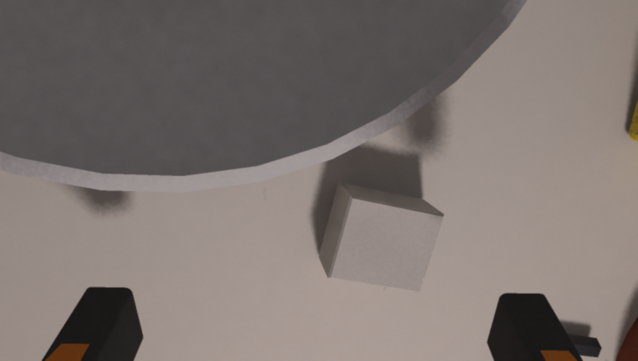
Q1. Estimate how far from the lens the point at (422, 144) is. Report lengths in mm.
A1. 146 millimetres

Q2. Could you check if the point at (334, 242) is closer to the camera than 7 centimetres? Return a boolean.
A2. false

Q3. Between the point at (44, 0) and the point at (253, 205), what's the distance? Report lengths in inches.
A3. 2.9 inches

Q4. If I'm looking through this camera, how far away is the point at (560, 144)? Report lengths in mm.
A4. 154 millimetres

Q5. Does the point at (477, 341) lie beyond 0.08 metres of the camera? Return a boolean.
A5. true

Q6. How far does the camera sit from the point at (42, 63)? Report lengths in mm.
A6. 97 millimetres

